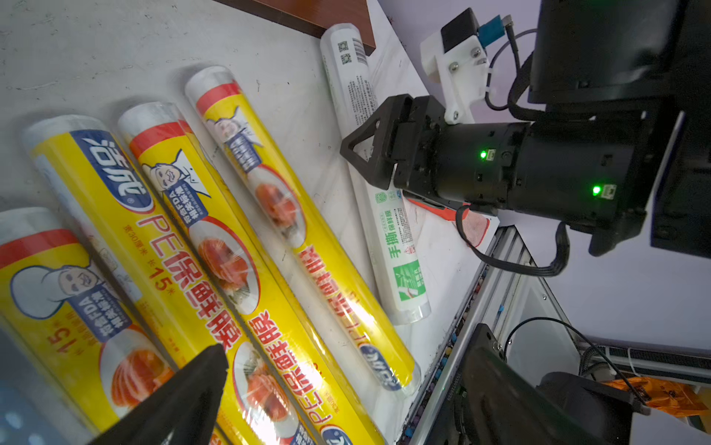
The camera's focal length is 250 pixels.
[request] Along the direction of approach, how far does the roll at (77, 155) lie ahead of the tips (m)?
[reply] 0.077
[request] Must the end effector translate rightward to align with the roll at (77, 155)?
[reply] no
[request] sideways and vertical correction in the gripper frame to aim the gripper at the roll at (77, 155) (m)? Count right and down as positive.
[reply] [-0.152, -0.055]
